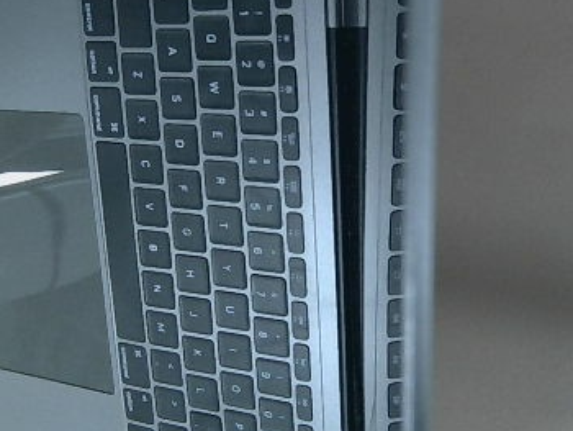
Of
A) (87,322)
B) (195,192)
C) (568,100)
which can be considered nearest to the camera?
(568,100)

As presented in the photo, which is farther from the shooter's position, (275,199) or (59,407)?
(59,407)

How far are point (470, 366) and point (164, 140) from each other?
173mm

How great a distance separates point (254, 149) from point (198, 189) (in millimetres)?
33

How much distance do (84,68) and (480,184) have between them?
0.181 m

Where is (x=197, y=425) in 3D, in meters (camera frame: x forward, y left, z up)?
(0.374, 0.043, -0.101)

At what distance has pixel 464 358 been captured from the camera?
348 mm

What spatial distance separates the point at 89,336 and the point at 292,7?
7.48 inches

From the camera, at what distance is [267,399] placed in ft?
1.169

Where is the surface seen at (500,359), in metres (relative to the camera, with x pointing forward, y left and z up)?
(0.345, -0.098, -0.066)

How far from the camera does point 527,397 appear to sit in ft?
1.138

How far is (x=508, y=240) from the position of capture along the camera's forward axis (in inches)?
12.98

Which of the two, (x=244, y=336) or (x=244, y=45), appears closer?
(x=244, y=45)

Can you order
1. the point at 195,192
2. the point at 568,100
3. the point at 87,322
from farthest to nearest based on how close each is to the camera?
1. the point at 87,322
2. the point at 195,192
3. the point at 568,100

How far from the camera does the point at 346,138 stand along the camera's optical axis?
0.312 meters

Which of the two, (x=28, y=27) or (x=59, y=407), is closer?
(x=28, y=27)

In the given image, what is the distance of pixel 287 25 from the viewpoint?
30.2 cm

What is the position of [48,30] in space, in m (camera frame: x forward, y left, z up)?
(0.342, 0.105, 0.082)

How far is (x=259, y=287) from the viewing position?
1.117 feet

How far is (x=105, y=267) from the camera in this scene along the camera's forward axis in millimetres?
365

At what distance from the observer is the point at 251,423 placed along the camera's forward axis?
363mm

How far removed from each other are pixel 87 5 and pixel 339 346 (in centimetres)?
18.5

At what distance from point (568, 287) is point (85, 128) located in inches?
8.94
